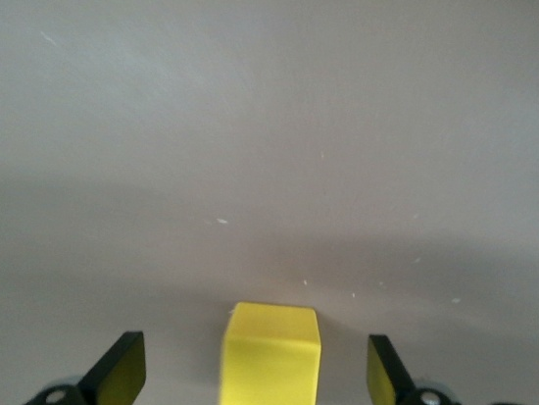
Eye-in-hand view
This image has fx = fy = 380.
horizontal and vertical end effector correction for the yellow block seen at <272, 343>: Right by 0.2 inches and down by 0.6 inches
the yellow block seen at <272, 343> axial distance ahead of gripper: 1.2 inches
